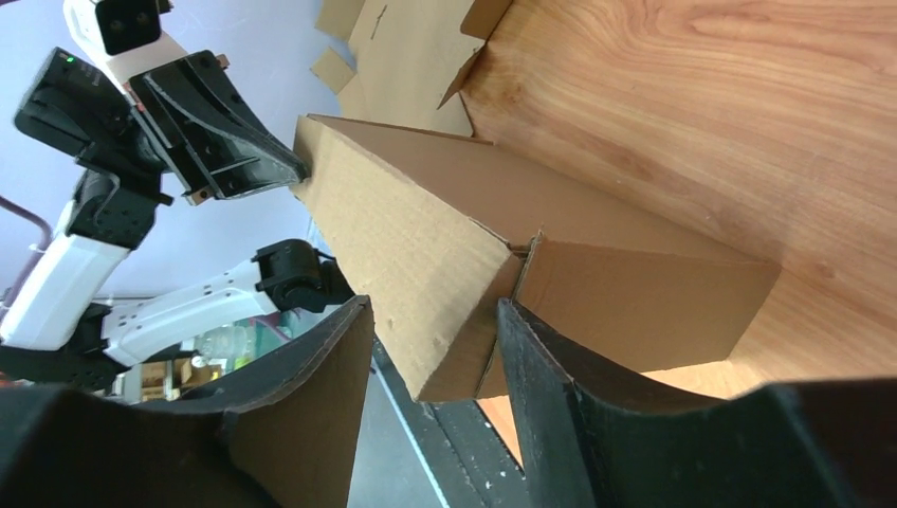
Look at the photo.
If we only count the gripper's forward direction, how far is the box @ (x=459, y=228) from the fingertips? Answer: 0.031 m
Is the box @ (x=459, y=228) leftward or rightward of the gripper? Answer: right
